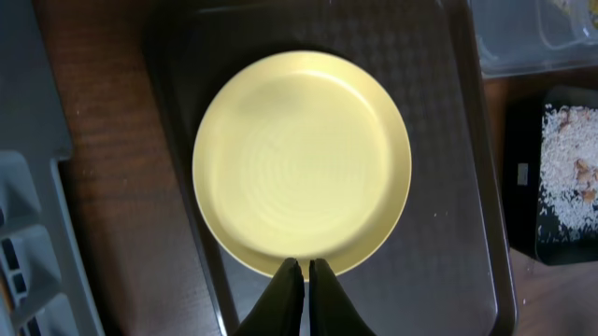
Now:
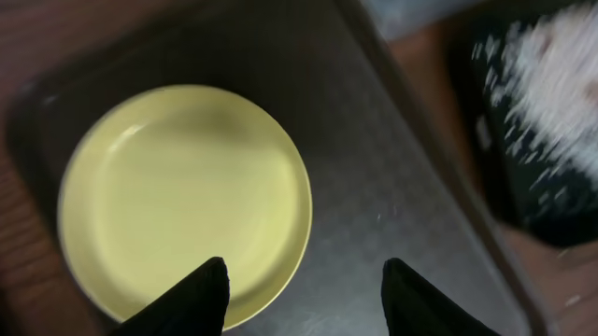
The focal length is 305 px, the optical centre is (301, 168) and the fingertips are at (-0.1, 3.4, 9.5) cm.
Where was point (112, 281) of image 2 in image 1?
[218, 217]
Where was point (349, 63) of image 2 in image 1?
[450, 86]
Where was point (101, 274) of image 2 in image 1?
[211, 208]
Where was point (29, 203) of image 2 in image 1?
[149, 112]
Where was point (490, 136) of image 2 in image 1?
[527, 179]
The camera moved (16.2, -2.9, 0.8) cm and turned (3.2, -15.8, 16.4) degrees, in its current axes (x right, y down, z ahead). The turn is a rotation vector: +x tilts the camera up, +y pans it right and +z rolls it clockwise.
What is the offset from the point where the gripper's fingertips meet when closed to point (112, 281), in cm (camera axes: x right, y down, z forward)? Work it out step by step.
In image 1: (218, 217)
Lens distortion: small
With the camera's turn undone = (218, 217) rotated by (-3.2, 15.8, -16.4) degrees = (322, 242)
Shift in x = 322 - 112 = 210 px
Pixels from centre = 322 - 301 = 21 px
Depth = (focal length · move right - pixels from centre · move ahead) / shift = (305 · 16.2 - 21 · 0.8) / 210 = (4941 - 16.8) / 210 = 4924.2 / 210 = 23.4 cm
Right of the camera ≈ -14.7 cm
Down from the camera ≈ 8.8 cm
From the fingertips = (right, down, depth) - fingertips = (-14.7, 8.8, 23.4) - (-0.1, 3.4, 9.5) = (-14.6, 5.4, 13.9) cm
Between the fingers? no
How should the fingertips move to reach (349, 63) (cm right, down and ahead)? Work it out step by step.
In image 1: (450, 86)
Lens distortion: small
With the camera's turn undone = (450, 86) rotated by (-3.2, 15.8, -16.4) degrees = (533, 32)
Shift in x = 533 - 349 = 184 px
Pixels from centre = 533 - 301 = 232 px
Depth = (focal length · move right - pixels from centre · move ahead) / shift = (305 · 16.2 - 232 · 0.8) / 184 = (4941 - 185.6) / 184 = 4755.4 / 184 = 25.8 cm
Right of the camera = (x - centre x) · depth / focal length = (349 - 301) · 25.8 / 305 = 4.1 cm
Down from the camera = (y - centre y) · depth / focal length = (63 - 168) · 25.8 / 305 = -8.9 cm
From the fingertips = (right, down, depth) - fingertips = (4.1, -8.9, 25.8) - (-0.1, 3.4, 9.5) = (4.2, -12.3, 16.3) cm
Between the fingers? no
